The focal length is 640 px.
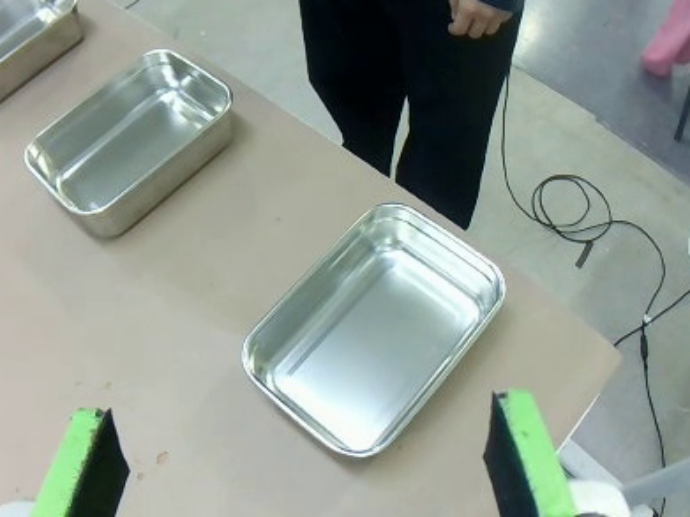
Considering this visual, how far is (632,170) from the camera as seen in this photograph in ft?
5.682

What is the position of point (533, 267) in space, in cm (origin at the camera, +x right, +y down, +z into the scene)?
(47.9, 1.9, 158.7)

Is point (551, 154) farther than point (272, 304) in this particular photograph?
Yes

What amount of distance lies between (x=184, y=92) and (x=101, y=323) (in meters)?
0.269

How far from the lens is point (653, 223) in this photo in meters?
1.643

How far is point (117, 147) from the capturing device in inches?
24.85

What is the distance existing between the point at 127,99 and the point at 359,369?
0.369m

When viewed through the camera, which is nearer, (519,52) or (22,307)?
(22,307)

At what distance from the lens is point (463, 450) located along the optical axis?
459 mm

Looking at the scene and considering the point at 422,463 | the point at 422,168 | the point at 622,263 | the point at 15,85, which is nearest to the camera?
the point at 422,463

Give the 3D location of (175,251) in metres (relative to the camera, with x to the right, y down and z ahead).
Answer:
(-0.148, -0.007, 0.550)

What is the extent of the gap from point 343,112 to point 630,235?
3.080ft

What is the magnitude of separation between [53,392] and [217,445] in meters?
0.149

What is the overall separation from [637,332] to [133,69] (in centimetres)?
134.0

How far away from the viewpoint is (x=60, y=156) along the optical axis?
60.2 centimetres

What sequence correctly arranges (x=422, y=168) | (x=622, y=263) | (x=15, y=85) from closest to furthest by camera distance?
(x=15, y=85) → (x=422, y=168) → (x=622, y=263)

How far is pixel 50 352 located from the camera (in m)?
0.502

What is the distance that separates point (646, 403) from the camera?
1.409m

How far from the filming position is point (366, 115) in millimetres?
1123

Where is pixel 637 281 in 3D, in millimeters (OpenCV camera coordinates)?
(764, 53, 1562)

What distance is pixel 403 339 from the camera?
0.517 metres

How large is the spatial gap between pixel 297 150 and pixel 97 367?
27.2cm

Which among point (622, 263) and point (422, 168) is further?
point (622, 263)
